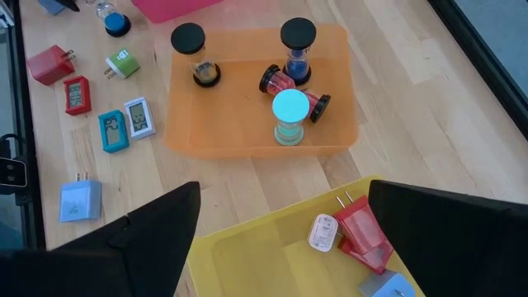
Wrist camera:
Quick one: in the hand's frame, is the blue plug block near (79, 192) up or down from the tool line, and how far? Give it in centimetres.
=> Down: 14.1 cm
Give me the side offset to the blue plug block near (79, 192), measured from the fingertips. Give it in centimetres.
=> Left: 27.5 cm
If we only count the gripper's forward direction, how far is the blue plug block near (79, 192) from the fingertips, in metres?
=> 0.240 m
